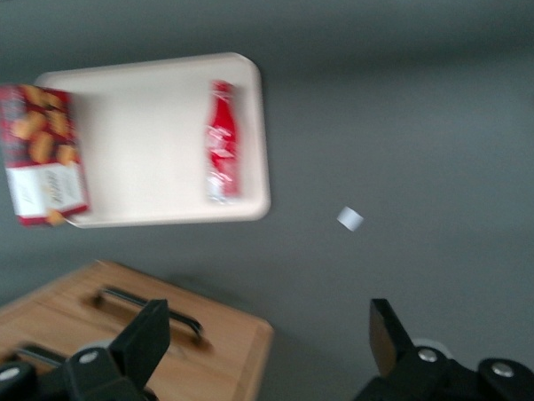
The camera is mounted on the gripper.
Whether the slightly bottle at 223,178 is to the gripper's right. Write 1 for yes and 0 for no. 0
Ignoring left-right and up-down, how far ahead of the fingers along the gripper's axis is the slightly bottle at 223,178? 38.5 cm
